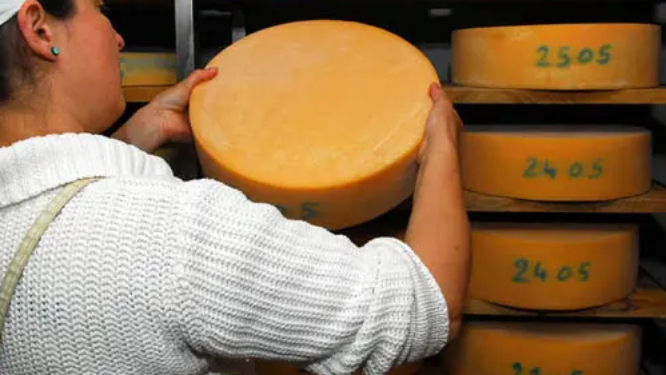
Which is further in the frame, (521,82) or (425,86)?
(521,82)

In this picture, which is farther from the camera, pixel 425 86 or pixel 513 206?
pixel 513 206

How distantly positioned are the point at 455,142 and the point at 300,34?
462 millimetres

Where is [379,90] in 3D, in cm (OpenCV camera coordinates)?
(8, -18, 135)

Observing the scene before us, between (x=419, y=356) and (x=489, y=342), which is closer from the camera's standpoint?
(x=419, y=356)

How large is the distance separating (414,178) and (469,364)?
86cm

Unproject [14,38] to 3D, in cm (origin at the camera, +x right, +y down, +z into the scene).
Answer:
(-35, -17, 81)

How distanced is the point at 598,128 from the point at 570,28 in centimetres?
36

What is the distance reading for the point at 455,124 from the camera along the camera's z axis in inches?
49.4

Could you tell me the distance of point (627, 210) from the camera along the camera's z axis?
5.96 ft

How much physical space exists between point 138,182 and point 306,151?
0.54 m

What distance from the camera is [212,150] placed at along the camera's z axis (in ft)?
4.22

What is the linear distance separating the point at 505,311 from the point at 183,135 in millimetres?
941

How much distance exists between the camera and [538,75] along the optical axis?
173 centimetres

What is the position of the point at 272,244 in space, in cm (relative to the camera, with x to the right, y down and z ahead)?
(-6, 6, 77)

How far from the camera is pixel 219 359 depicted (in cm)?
89

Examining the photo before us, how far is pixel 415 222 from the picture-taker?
97 centimetres

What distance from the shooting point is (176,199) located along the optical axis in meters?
0.75

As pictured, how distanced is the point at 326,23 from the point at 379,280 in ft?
2.66

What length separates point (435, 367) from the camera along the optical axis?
7.00 ft

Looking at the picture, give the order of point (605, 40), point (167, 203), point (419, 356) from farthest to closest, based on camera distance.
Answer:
point (605, 40)
point (419, 356)
point (167, 203)

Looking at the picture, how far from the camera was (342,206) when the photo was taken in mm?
1278

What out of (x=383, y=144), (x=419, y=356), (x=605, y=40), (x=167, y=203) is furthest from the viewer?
(x=605, y=40)
